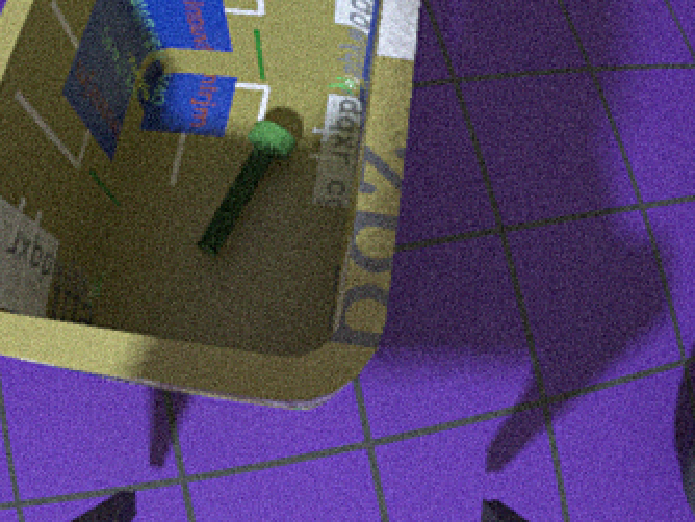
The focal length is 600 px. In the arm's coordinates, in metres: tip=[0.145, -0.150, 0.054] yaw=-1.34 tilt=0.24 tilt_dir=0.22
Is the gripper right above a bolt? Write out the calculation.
Bolt: at (246, 181)
Spot straight below the gripper: (308, 503)
Gap right in the image ≈ -0.022 m
Gap up in the image ≈ 0.098 m
Image right, in the arm's axes = (cos(yaw), sin(yaw)) = (cos(-1.34), sin(-1.34)) = (0.229, -0.973)
Image up, in the arm's axes = (-sin(yaw), cos(yaw)) = (0.973, 0.229)
Move = gap right × image right + gap up × image up = -0.022 × (0.229, -0.973) + 0.098 × (0.973, 0.229) = (0.090, 0.044) m
New position = tip + move = (0.145, -0.150) + (0.090, 0.044) = (0.235, -0.106) m
Length of the move = √(0.090² + 0.044²) = 0.100 m
Lined up (within 0.02 m)? 0.100 ≥ 0.02, so no
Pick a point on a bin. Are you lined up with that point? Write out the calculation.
Bin: at (161, 125)
Spot straight below the gripper: (308, 503)
Gap right in the image ≈ -0.054 m
Gap up in the image ≈ 0.124 m
Image right, in the arm's axes = (cos(yaw), sin(yaw)) = (cos(-1.34), sin(-1.34)) = (0.229, -0.973)
Image up, in the arm's axes = (-sin(yaw), cos(yaw)) = (0.973, 0.229)
Move = gap right × image right + gap up × image up = -0.054 × (0.229, -0.973) + 0.124 × (0.973, 0.229) = (0.108, 0.081) m
New position = tip + move = (0.145, -0.150) + (0.108, 0.081) = (0.253, -0.069) m
Length of the move = √(0.108² + 0.081²) = 0.135 m
Lined up (within 0.02 m)? 0.135 ≥ 0.02, so no
